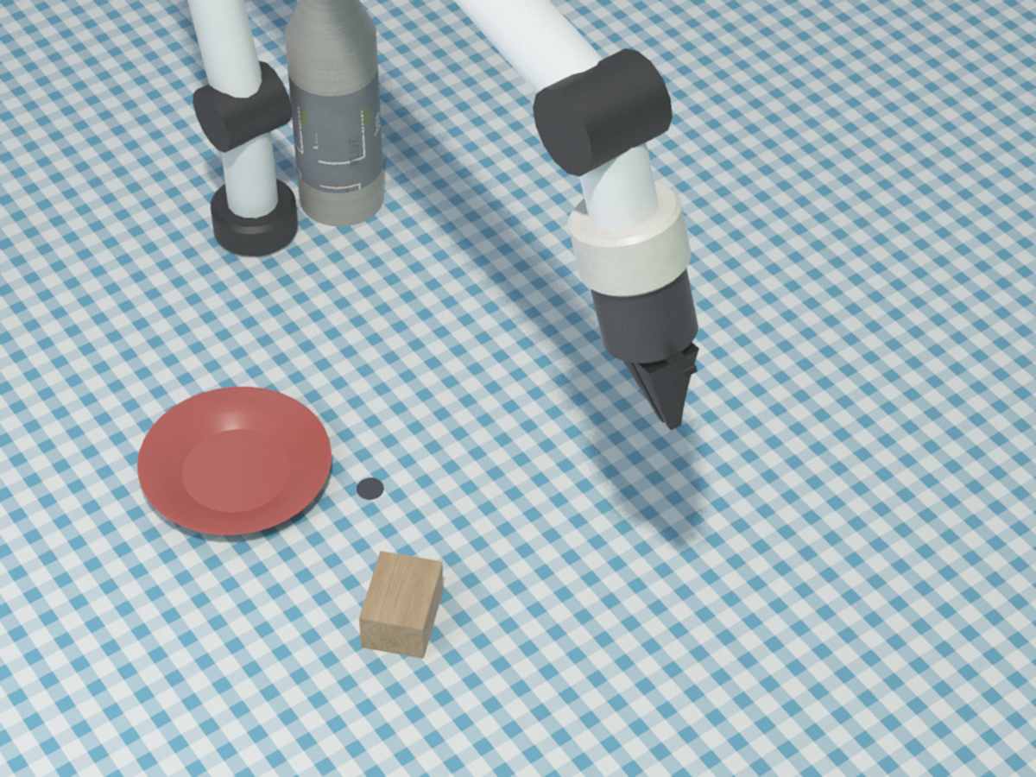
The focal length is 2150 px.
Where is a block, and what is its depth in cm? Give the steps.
Location: (401, 604)
Edges: (392, 653), (409, 556)
Size in pixels = √((409 - 392)² + (653 - 556)²) = 98 px
True size ≈ 7.3 cm
Depth = focal length × true size / size in pixels = 2150 × 7.3 / 98 = 160.2 cm
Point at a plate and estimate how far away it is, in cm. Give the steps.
Location: (234, 460)
Edges: (137, 460), (331, 460)
Size in pixels = 331 - 137 = 194 px
True size ≈ 15.2 cm
Depth = focal length × true size / size in pixels = 2150 × 15.2 / 194 = 168.5 cm
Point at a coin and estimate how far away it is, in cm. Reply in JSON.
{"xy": [369, 489], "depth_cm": 169.2}
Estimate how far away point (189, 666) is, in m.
1.581
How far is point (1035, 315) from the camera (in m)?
1.830
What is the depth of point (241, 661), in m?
1.584
